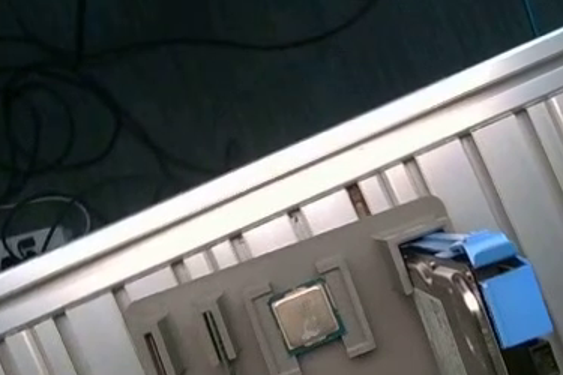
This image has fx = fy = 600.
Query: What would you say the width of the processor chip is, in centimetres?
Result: 3.4 centimeters.
